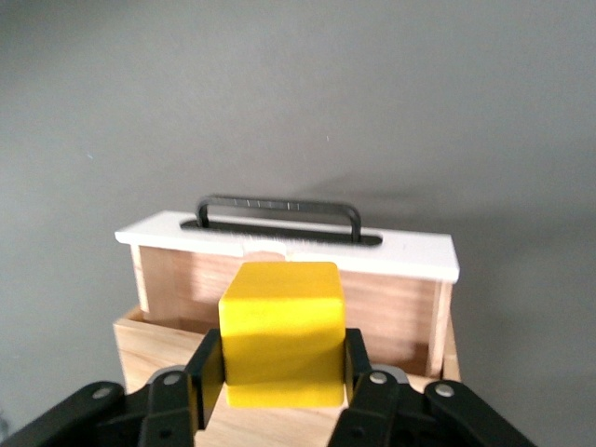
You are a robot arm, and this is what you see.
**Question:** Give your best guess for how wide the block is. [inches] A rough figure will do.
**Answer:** 2

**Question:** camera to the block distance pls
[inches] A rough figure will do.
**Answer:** 6

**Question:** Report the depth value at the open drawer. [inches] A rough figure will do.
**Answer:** 14

